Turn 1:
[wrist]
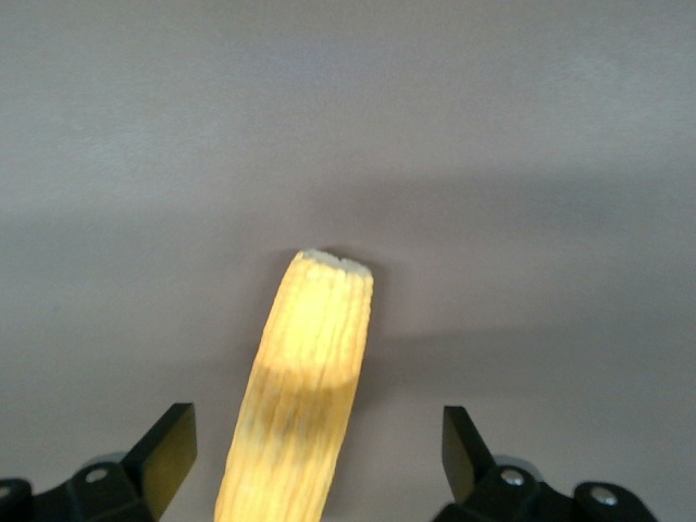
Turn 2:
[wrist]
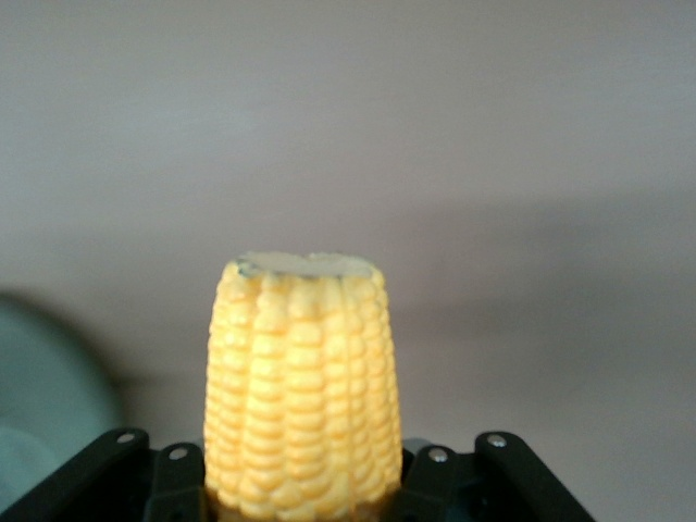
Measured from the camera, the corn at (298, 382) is 10 centimetres away.
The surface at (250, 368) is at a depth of 10 centimetres.
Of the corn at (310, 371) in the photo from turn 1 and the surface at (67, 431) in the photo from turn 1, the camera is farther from the surface at (67, 431) in the photo from turn 1.
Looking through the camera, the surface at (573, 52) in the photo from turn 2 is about 28 centimetres away.
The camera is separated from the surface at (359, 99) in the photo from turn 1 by 18 centimetres.
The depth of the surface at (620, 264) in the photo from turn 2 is 31 centimetres.
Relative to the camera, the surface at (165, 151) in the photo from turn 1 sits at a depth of 19 centimetres.
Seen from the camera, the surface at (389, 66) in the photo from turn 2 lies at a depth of 29 centimetres.
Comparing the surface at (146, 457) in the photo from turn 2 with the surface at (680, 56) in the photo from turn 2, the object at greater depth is the surface at (680, 56) in the photo from turn 2.
